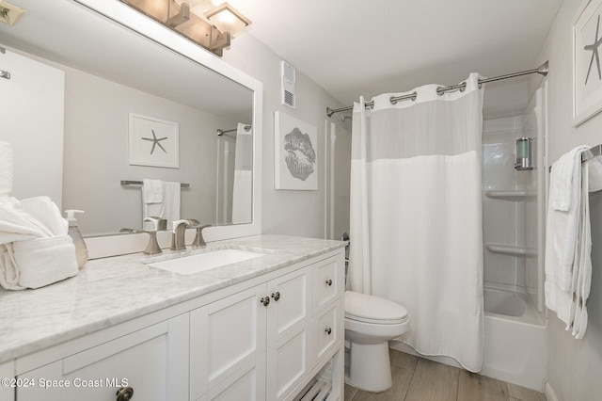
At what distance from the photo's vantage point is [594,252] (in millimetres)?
1105

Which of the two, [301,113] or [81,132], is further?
[301,113]

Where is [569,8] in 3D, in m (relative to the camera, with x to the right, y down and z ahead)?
(1.29, -0.92, 1.34)

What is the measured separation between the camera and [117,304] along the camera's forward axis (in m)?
0.61

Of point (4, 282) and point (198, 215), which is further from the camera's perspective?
point (198, 215)

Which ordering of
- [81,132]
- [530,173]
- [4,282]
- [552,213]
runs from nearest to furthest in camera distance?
[4,282] → [81,132] → [552,213] → [530,173]

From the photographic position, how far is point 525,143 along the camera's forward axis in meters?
2.08

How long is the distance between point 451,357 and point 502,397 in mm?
322

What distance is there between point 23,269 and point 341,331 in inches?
52.4

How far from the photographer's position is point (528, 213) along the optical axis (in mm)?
2363

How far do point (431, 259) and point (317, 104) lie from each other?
1545 mm

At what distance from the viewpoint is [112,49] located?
1.09 m

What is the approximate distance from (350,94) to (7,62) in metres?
2.35

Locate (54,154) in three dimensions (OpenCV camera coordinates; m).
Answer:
(-0.84, -0.15, 0.94)

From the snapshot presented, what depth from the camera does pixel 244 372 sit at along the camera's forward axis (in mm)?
879

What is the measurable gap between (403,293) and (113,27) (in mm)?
2276

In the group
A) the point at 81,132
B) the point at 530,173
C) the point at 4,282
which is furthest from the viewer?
the point at 530,173

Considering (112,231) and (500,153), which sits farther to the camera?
(500,153)

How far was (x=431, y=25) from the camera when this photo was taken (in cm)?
163

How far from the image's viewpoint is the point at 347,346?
1.94 m

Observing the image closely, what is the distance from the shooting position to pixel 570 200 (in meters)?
1.03

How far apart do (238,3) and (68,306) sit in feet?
4.98

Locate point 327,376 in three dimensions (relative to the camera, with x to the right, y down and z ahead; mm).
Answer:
(150, 985, 1554)
